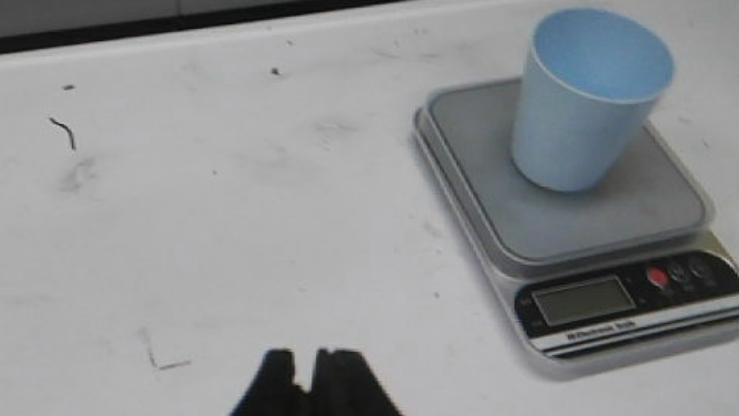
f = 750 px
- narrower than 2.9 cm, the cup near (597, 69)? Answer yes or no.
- No
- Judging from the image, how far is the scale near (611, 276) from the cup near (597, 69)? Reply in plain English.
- Around 11.9 cm.
